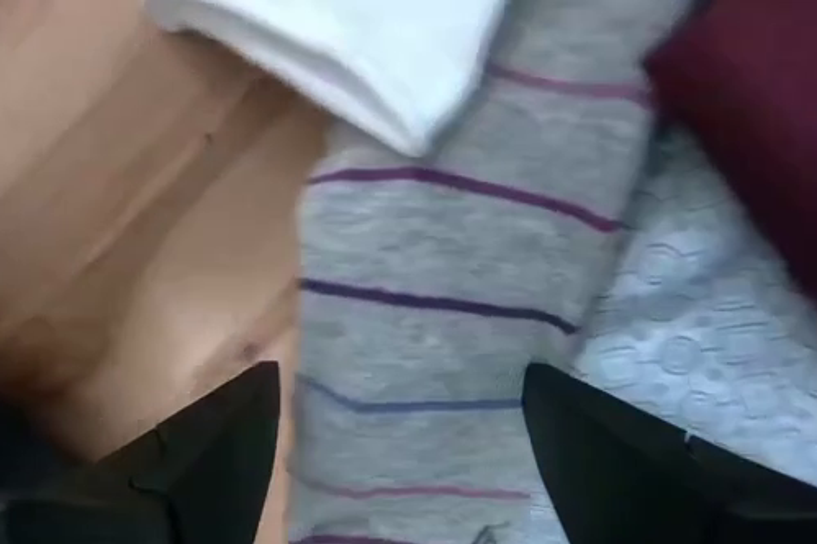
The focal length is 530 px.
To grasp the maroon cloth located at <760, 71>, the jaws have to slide right.
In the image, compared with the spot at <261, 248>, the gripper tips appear lower.
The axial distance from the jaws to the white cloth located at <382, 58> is 0.7 cm.
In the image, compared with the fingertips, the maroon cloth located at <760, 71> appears higher.
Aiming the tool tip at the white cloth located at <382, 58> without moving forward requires 0.5 cm left and 6.4 cm up.
